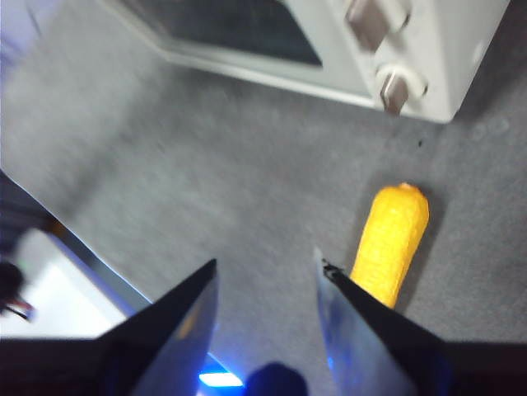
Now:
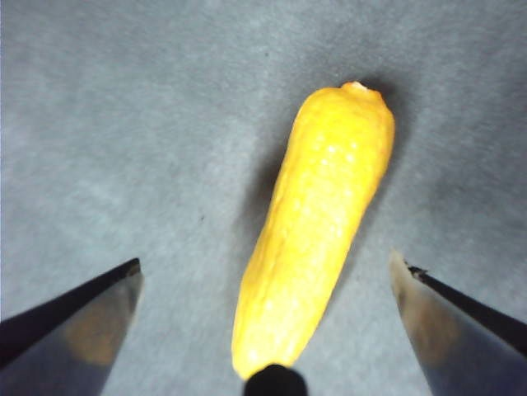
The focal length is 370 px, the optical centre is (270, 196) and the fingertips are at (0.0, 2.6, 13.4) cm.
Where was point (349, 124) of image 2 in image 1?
[398, 200]
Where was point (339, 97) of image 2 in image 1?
[394, 189]
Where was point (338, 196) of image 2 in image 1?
[394, 233]
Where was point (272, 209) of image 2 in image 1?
[360, 244]
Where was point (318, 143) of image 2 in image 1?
[383, 209]
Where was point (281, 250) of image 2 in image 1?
[364, 260]
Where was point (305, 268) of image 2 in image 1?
[377, 269]
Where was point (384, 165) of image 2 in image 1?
[421, 221]
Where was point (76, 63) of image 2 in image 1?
[266, 185]
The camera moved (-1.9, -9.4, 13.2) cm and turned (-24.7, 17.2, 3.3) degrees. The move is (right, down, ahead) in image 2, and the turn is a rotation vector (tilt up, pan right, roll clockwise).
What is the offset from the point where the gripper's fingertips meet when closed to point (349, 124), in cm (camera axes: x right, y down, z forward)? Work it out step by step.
Match in image 1: (398, 200)
Lens distortion: small
With the camera's turn undone = (398, 200) rotated by (24.7, -17.2, -3.3) degrees = (282, 30)
Parallax in y = 30 - 124 = -94 px
Pixels from centre = 30 - 196 = -166 px
Depth = (focal length * move down - pixels from centre * move ahead) / parallax = (370 * (-9.4) - (-166) * 13.2) / (-94) = (-3478 - (-2191.2)) / (-94) = -1286.8 / (-94) = 13.7 cm
Right of the camera = (x - centre x) * depth / focal length = (349 - 270) * 13.7 / 370 = 2.9 cm
Down from the camera = (y - centre y) * depth / focal length = (124 - 196) * 13.7 / 370 = -2.7 cm
Offset = (right, down, depth) - fingertips = (2.9, -2.7, 13.7) - (0.0, 2.6, 13.4) = (2.9, -5.3, 0.3) cm
If I closed now, would that point be between the fingertips? no
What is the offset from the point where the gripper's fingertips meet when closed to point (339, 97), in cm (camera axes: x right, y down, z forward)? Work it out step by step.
Match in image 1: (394, 189)
Lens distortion: small
With the camera's turn undone = (394, 189) rotated by (24.7, -17.2, -3.3) degrees = (278, 17)
Parallax in y = 17 - 97 = -80 px
Pixels from centre = 17 - 196 = -179 px
Depth = (focal length * move down - pixels from centre * move ahead) / parallax = (370 * (-9.4) - (-179) * 13.2) / (-80) = (-3478 - (-2362.8)) / (-80) = -1115.2 / (-80) = 13.9 cm
Right of the camera = (x - centre x) * depth / focal length = (339 - 270) * 13.9 / 370 = 2.6 cm
Down from the camera = (y - centre y) * depth / focal length = (97 - 196) * 13.9 / 370 = -3.7 cm
Offset = (right, down, depth) - fingertips = (2.6, -3.7, 13.9) - (0.0, 2.6, 13.4) = (2.6, -6.3, 0.5) cm
If I closed now, would that point be between the fingertips? no
